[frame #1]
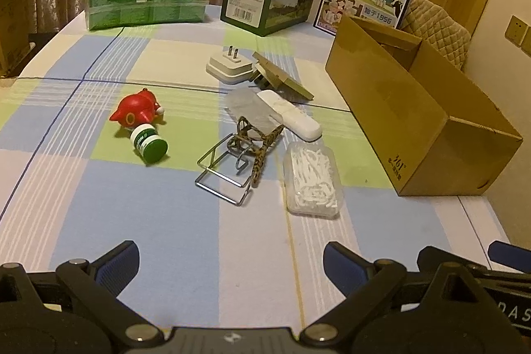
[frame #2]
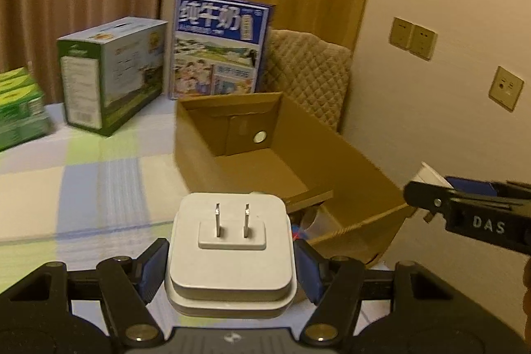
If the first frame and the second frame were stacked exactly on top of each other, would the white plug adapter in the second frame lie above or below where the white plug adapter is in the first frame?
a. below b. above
a.
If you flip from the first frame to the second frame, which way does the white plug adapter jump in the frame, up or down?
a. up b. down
b.
